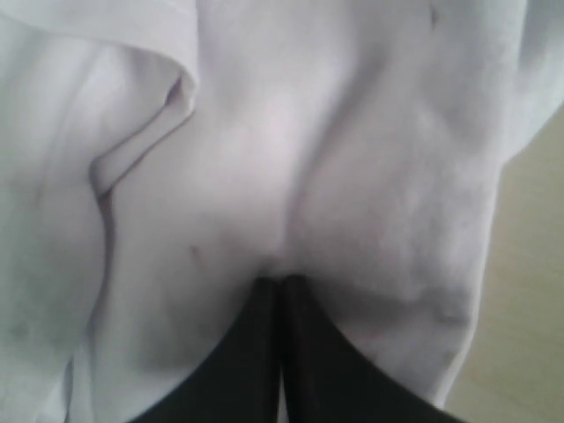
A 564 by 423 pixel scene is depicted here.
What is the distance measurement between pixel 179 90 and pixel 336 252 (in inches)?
2.16

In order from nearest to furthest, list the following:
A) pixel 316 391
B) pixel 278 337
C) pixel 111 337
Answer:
pixel 316 391 < pixel 278 337 < pixel 111 337

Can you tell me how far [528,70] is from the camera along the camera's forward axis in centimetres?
9.2

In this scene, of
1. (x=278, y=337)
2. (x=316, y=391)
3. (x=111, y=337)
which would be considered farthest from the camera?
(x=111, y=337)

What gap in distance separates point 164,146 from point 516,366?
97 mm

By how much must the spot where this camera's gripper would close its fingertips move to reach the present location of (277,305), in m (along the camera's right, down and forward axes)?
(0.000, -0.007, -0.022)

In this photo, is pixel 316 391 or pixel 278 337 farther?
pixel 278 337

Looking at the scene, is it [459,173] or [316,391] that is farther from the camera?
[459,173]

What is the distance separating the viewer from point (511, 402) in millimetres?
101

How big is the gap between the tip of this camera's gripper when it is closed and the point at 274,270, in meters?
0.015

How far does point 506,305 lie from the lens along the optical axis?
9.7 centimetres

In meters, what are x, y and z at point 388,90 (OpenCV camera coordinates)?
(0.024, -0.023, 0.099)

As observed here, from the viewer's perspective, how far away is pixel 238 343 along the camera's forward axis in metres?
0.081

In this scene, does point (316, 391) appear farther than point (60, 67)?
No

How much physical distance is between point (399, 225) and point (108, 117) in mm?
75

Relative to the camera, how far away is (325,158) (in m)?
0.104

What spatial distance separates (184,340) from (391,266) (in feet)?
0.195

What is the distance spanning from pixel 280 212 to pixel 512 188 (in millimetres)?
53

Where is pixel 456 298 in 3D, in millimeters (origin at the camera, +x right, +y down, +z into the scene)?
(41, 24, 101)

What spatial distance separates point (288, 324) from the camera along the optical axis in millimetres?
90

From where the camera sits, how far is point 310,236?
0.351 ft

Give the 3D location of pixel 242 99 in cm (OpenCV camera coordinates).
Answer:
(-0.9, -2.2, 10.3)

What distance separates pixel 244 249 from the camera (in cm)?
11.1

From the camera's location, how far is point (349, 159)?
0.336 feet

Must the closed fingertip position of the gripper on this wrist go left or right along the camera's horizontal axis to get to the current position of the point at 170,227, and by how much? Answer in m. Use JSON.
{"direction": "left", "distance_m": 0.028}
